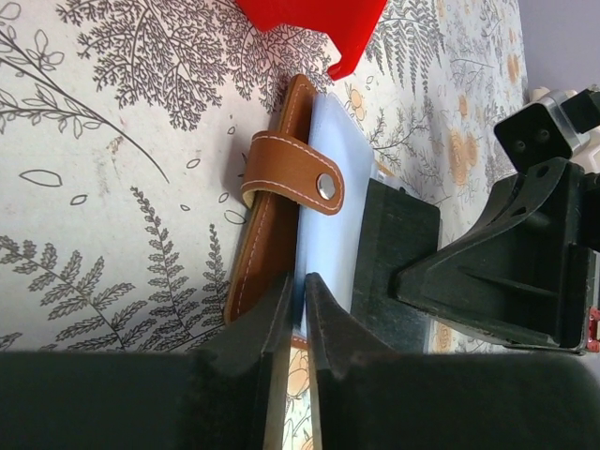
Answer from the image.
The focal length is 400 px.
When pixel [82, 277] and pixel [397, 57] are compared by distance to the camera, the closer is pixel [82, 277].
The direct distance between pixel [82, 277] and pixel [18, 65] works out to 5.2 cm.
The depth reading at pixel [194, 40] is 13.2 cm.
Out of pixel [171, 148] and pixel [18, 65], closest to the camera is pixel [18, 65].
